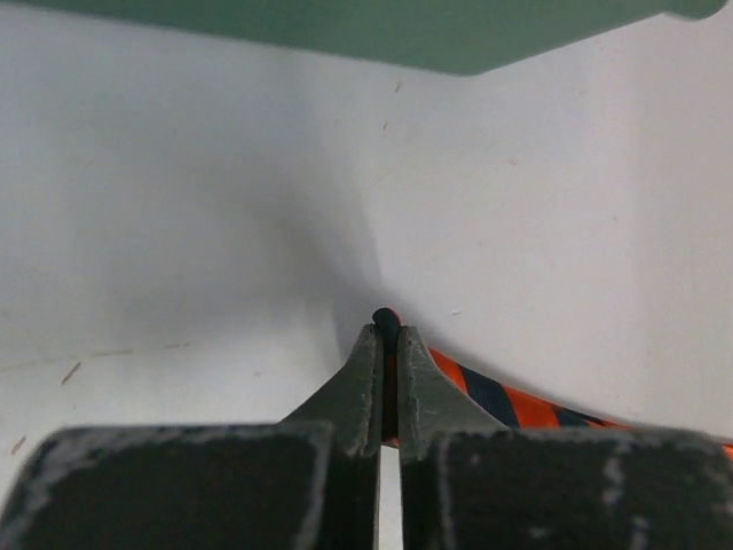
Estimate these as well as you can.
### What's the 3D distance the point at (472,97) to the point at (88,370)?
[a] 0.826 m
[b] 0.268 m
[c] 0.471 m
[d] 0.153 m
[d] 0.153 m

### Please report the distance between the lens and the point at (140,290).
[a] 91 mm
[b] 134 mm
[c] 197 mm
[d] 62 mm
[b] 134 mm

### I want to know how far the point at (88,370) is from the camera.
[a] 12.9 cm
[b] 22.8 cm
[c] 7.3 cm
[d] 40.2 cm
[a] 12.9 cm

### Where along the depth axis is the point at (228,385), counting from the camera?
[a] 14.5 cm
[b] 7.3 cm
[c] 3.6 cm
[a] 14.5 cm

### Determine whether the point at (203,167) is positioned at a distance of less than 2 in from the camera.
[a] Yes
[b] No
[b] No

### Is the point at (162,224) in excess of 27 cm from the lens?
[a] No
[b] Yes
[a] No

